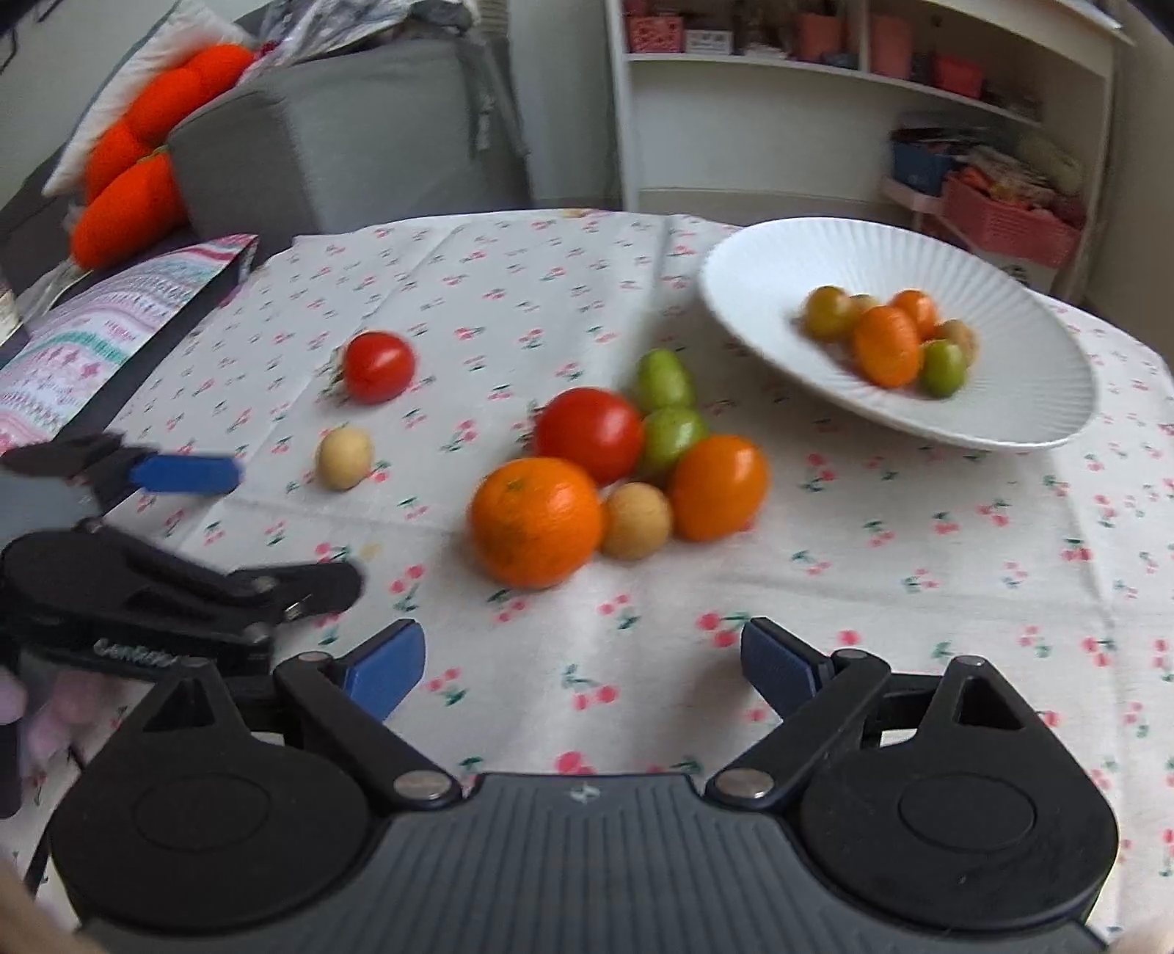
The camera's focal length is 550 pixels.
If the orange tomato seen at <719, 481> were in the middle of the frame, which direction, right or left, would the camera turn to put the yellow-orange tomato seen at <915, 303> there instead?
right
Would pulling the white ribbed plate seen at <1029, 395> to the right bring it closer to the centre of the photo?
no
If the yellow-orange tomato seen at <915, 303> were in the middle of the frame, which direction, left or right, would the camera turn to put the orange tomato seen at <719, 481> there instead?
left
